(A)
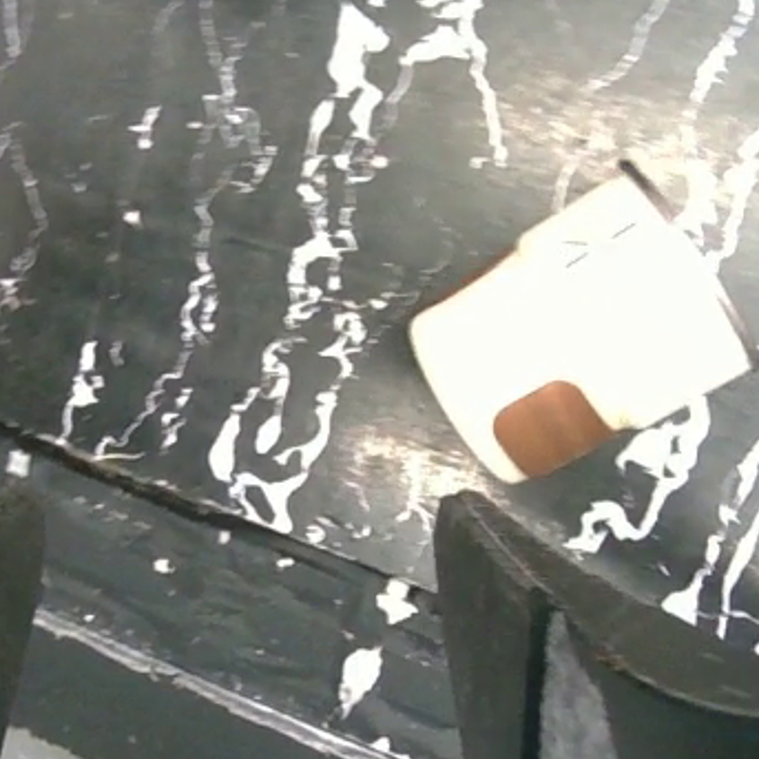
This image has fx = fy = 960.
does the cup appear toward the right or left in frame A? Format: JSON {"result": "right"}
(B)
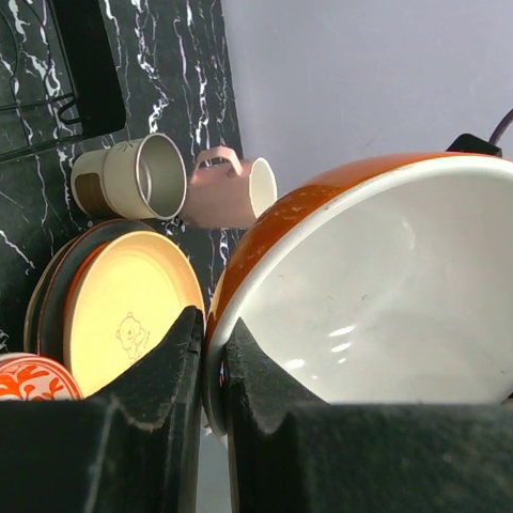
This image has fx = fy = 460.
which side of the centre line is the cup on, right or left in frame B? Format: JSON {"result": "left"}
